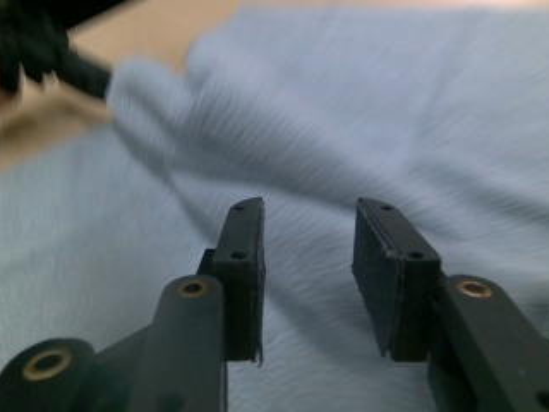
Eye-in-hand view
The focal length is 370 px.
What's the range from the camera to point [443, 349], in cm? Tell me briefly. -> About 6.9 centimeters.
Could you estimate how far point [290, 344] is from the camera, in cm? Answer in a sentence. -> I'd estimate 16.7 centimeters.
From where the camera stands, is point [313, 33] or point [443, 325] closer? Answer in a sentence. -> Point [443, 325] is closer.
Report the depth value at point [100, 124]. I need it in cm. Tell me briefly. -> Roughly 31.6 centimeters from the viewpoint.
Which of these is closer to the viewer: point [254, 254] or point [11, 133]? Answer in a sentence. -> That's point [254, 254].
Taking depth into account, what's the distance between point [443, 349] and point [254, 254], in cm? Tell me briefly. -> Estimated: 4.0 centimeters.
